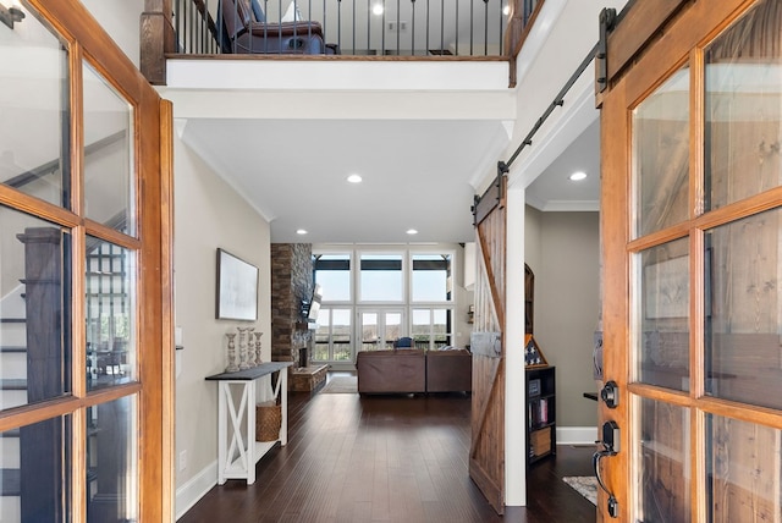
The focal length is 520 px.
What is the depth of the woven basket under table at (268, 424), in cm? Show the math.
Edge pixels: (268, 401), (268, 441)
True size: about 38.3 cm
Size in the image = 441 - 401 = 40 px
Distance = focal length * true size / size in the image = 520 * 38.3 / 40 = 497.9 cm
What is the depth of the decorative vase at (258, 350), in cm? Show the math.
Edge pixels: (258, 331), (258, 365)
True size: about 34.2 cm
Size in the image = 365 - 331 = 34 px
Distance = focal length * true size / size in the image = 520 * 34.2 / 34 = 523.1 cm
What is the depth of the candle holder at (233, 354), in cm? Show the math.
Edge pixels: (232, 332), (232, 372)
True size: about 34.4 cm
Size in the image = 372 - 332 = 40 px
Distance = focal length * true size / size in the image = 520 * 34.4 / 40 = 447.2 cm
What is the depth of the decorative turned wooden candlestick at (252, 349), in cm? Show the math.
Edge pixels: (251, 327), (252, 366)
True size: about 37.7 cm
Size in the image = sqrt((252 - 251)^2 + (366 - 327)^2) = 39 px
Distance = focal length * true size / size in the image = 520 * 37.7 / 39 = 502.7 cm
